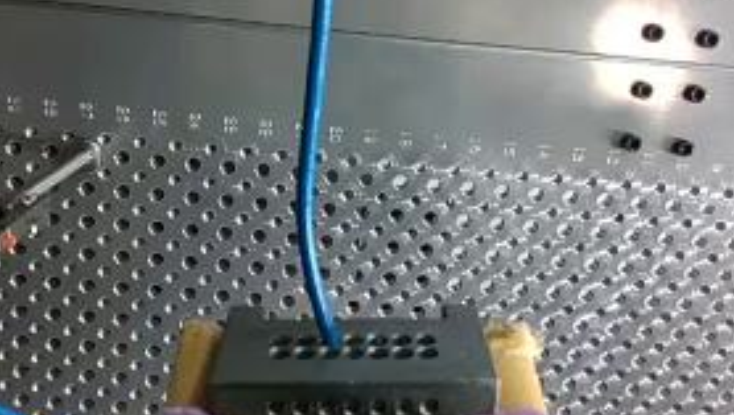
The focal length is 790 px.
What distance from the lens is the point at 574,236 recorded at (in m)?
0.473

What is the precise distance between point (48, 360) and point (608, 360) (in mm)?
346

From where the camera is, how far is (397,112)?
0.450 m

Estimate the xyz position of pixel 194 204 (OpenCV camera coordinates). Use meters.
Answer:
(-0.101, -0.002, 0.459)

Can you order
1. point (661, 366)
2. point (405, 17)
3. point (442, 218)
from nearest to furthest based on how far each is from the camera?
point (405, 17) < point (442, 218) < point (661, 366)

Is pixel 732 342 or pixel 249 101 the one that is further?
pixel 732 342

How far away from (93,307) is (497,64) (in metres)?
0.276

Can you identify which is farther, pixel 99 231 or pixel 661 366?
pixel 661 366

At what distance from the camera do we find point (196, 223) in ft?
1.517

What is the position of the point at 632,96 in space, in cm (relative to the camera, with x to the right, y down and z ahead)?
(14.8, -6.2, 45.2)

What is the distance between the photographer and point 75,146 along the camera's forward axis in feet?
1.468

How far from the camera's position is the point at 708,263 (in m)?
0.481

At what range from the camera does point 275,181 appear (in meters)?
0.457

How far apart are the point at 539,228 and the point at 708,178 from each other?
0.100 m

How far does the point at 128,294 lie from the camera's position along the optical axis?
47.3 centimetres

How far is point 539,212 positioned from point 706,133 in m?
0.102

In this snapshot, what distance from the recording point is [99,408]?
0.492 meters

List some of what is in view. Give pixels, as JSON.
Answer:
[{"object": "connector", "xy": [352, 376]}]
